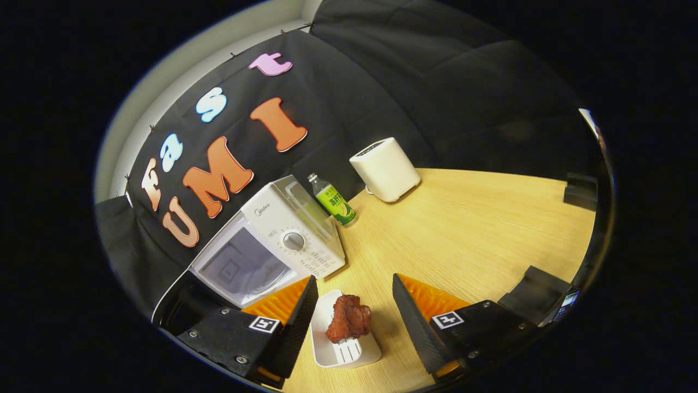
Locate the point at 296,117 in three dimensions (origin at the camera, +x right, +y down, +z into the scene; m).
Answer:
(-0.236, -0.417, 0.663)

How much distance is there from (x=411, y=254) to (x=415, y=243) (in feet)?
0.088

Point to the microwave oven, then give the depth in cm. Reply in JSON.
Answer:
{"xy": [272, 240], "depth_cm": 29.6}

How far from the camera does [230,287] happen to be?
0.389 metres

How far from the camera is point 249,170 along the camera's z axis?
0.665 m

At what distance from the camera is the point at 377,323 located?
0.595 ft

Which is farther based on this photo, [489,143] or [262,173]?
[262,173]

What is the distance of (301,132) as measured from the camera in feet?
2.237

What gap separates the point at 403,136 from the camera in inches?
30.17

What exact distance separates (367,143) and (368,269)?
2.041 feet

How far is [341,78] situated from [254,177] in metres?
0.669

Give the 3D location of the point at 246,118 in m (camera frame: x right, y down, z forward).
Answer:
(-0.477, -0.424, 0.612)

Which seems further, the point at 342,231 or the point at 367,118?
the point at 367,118

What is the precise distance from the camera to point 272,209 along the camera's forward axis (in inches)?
11.18

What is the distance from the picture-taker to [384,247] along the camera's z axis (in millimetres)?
333

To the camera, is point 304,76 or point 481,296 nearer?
point 481,296

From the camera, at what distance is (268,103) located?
620 millimetres

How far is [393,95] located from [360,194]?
0.576 metres
